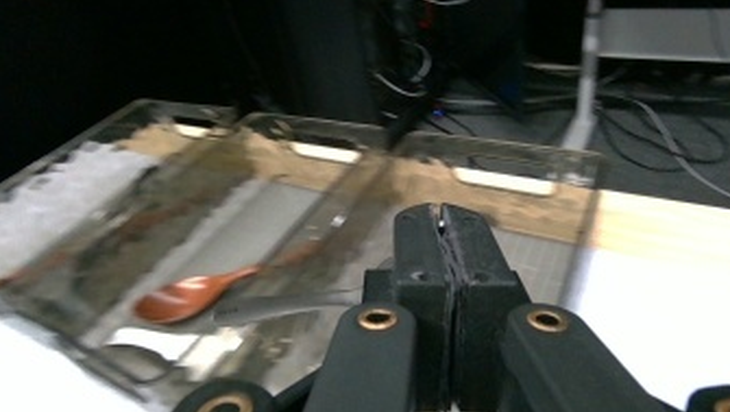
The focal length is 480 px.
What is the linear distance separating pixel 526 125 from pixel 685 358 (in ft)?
4.94

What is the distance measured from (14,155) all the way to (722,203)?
1662 mm

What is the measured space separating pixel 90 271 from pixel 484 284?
38.0 cm

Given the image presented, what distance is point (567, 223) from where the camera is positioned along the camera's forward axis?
0.36 meters

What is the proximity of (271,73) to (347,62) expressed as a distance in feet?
0.96

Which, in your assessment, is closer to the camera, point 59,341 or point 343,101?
point 59,341

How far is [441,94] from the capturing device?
1847mm

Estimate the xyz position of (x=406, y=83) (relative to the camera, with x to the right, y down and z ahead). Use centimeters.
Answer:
(15.5, -45.0, 174.0)

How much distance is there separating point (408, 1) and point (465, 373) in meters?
1.80

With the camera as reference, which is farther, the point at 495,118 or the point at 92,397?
the point at 495,118

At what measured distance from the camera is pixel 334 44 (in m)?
1.37

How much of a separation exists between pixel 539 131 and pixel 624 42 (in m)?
0.38

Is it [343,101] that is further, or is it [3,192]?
[343,101]

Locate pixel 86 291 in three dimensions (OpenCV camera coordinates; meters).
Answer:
(-0.219, 0.067, 0.381)

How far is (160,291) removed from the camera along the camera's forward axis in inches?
15.11

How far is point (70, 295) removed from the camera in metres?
0.38

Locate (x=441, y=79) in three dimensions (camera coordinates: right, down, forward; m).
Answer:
(0.295, -0.486, 1.808)

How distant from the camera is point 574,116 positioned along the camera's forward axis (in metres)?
1.65

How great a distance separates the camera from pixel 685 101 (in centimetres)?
157.4

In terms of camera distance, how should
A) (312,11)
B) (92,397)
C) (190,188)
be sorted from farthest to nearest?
(312,11), (190,188), (92,397)

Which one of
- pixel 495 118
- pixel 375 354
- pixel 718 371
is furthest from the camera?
pixel 495 118

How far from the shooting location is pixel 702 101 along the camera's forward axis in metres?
1.55

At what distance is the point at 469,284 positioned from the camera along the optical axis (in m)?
0.07
